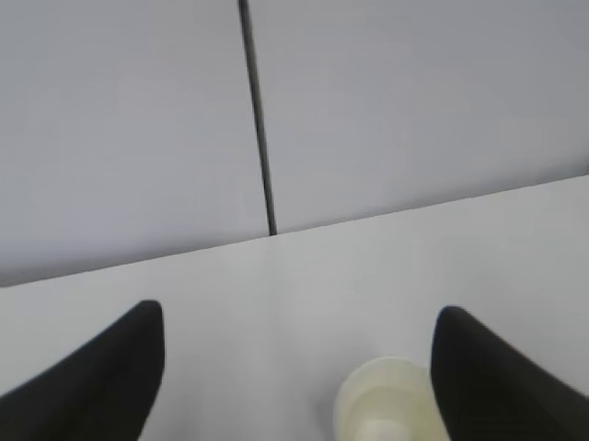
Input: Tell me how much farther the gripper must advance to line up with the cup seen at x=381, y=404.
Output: 136 mm more.
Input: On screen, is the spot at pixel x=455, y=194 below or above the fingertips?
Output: The spot at pixel x=455, y=194 appears above the fingertips in the photo.
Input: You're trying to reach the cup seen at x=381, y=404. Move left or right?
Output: Right, I think.
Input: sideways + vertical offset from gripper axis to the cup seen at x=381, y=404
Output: Move 55 mm to the right and 162 mm down.
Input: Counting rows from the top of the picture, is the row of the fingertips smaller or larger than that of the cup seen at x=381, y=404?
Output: The row number is smaller for the fingertips.
